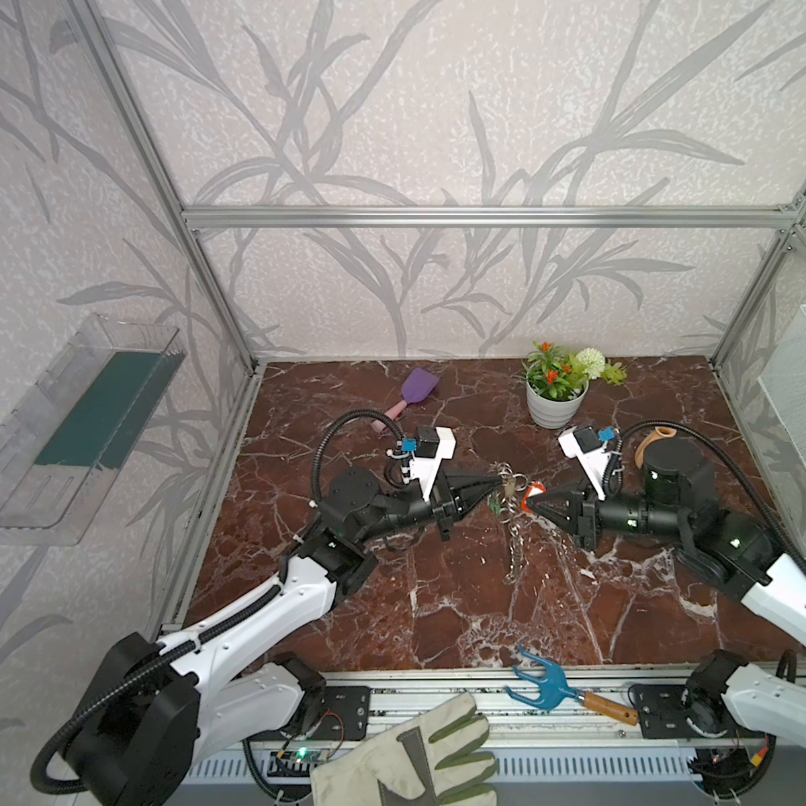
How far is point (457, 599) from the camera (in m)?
0.862
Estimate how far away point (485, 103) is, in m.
0.833
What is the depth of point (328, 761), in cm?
71.0
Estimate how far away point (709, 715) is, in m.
0.649
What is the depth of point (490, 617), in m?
0.845
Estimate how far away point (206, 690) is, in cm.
43.4
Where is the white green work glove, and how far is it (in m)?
(439, 758), 0.709 m
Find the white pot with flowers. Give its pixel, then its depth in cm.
(556, 384), 99.3 cm
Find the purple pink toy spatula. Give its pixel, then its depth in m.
(418, 384), 1.175 m
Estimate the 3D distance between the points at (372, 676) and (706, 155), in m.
1.073
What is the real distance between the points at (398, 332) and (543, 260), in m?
0.384
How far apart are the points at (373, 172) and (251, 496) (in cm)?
67.1
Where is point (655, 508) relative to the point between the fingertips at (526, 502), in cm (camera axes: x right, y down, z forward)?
13.9, -1.1, -8.9
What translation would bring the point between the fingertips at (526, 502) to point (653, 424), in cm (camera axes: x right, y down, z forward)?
15.0, -10.8, -5.3
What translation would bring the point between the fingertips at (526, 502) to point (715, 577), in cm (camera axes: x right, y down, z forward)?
17.3, 4.6, -15.9
